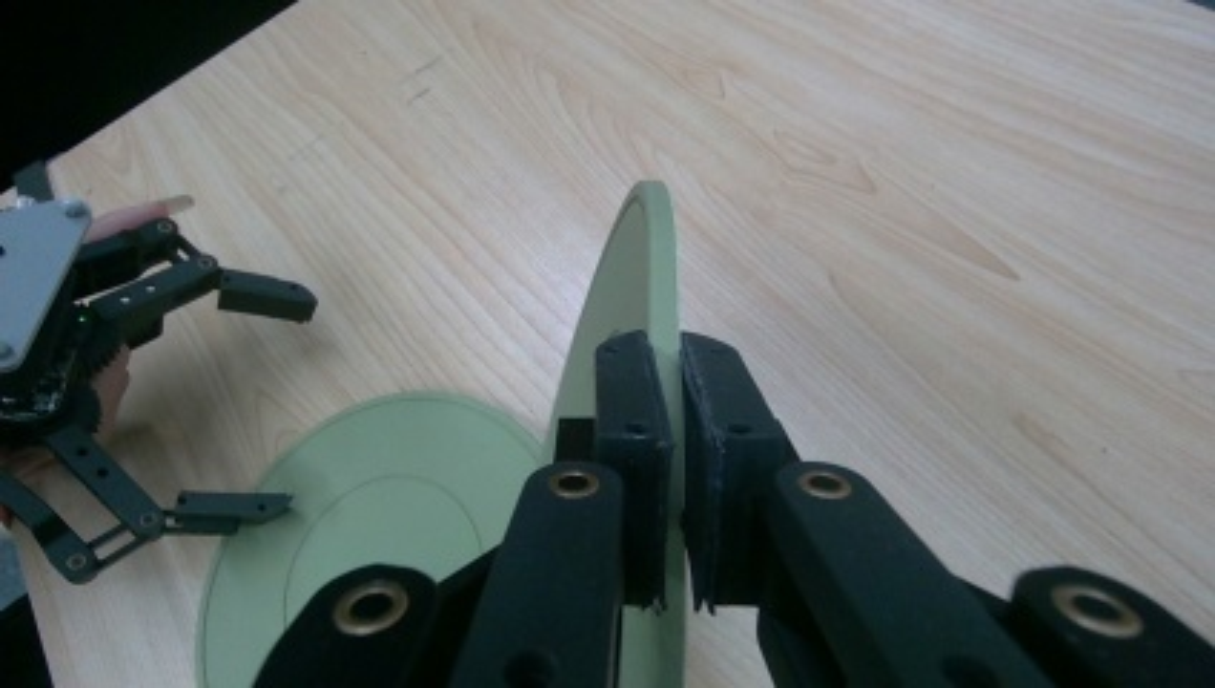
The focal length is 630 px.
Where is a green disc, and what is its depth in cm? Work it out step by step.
Location: (402, 477)
Endpoints: (203, 599), (517, 427)
Apparent span = √((517 - 203)² + (599 - 427)²) = 358 px
Real span ≈ 14.6 cm
Depth = focal length · real span / apparent span = 630 · 14.6 / 358 = 25.7 cm
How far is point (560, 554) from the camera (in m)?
0.061
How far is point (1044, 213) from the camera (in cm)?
27.1
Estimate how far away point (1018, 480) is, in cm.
22.5
